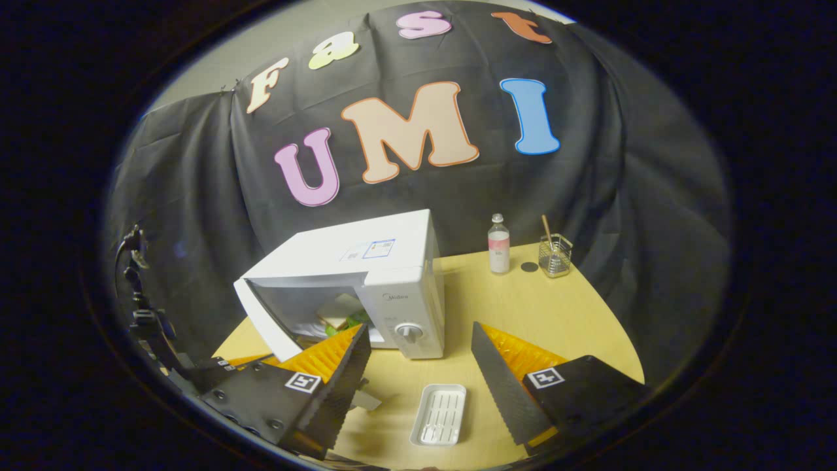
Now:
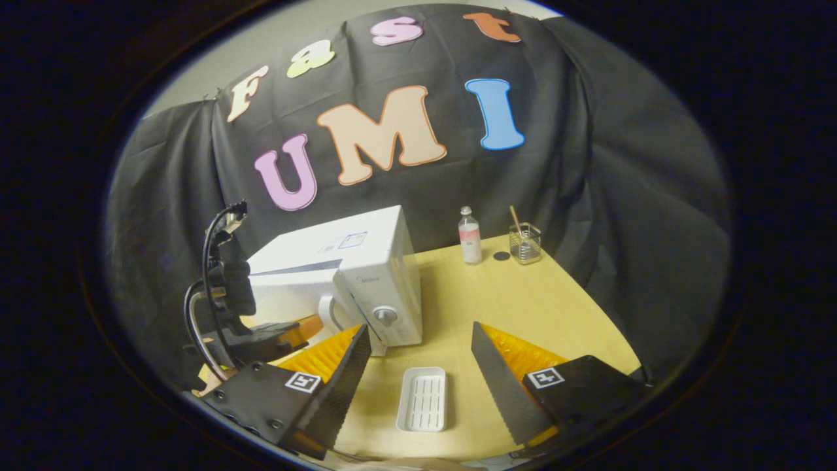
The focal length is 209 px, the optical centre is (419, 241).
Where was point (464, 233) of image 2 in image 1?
[494, 242]
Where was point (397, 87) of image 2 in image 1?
[427, 82]
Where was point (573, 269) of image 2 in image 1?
[596, 283]
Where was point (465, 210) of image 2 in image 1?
[497, 218]
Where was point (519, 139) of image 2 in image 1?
[554, 144]
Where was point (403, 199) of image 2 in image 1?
[431, 201]
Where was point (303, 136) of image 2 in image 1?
[326, 130]
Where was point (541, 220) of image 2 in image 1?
[571, 231]
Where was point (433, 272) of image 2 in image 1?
[458, 279]
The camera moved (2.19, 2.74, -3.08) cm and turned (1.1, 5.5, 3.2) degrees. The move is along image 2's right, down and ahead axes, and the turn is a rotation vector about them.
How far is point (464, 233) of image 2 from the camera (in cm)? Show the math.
Match in image 1: (494, 242)
Lens distortion: small
Corrected for the turn = (494, 242) rotated by (-1.1, -5.5, -3.2) degrees = (472, 242)
Parallax in y = 242 - 233 = 9 px, too small to triangulate
Depth ~ 59.1 cm
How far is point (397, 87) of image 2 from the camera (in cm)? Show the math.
Match in image 1: (427, 82)
Lens distortion: too large to triangulate
Depth ~ 48.5 cm
